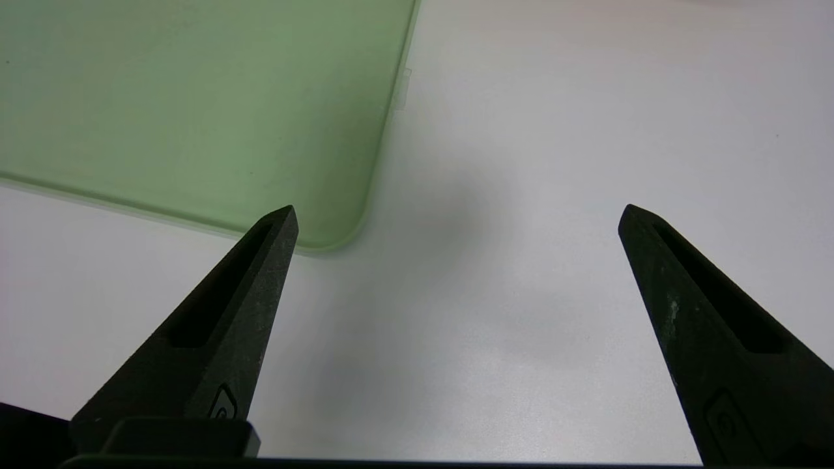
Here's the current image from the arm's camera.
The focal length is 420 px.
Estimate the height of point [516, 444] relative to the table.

0.000 m

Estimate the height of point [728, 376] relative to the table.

0.199 m

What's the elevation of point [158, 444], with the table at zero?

0.223 m

